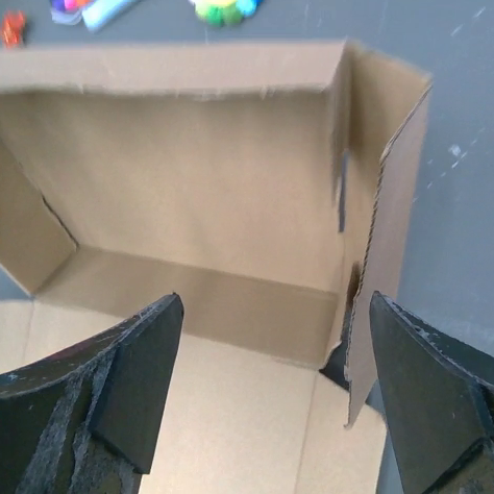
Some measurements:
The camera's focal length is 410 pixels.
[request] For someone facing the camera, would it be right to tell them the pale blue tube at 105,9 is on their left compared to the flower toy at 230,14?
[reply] No.
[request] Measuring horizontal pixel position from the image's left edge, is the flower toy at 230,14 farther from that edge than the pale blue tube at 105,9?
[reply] Yes.
